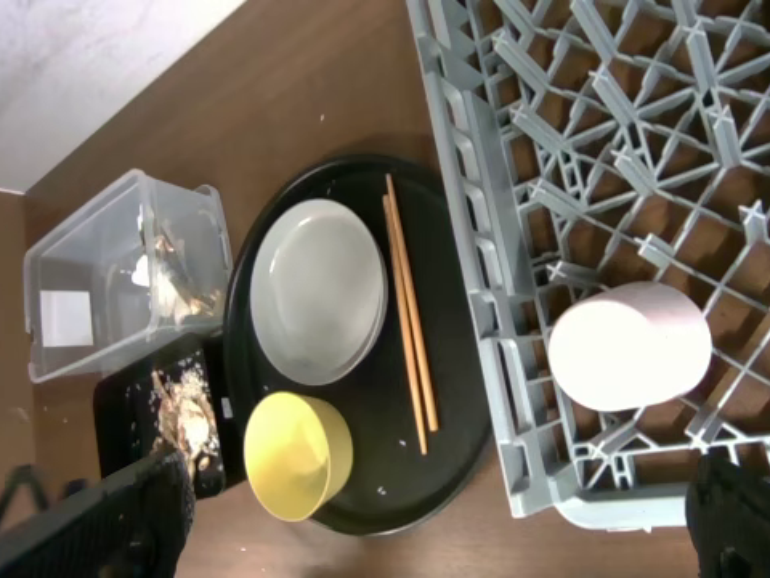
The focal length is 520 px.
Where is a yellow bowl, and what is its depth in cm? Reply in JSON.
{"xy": [297, 431], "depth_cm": 52.9}
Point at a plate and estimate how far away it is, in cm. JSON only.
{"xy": [403, 484], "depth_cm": 47.4}
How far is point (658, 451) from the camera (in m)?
0.35
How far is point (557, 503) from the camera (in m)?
0.35
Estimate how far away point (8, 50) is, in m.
0.66
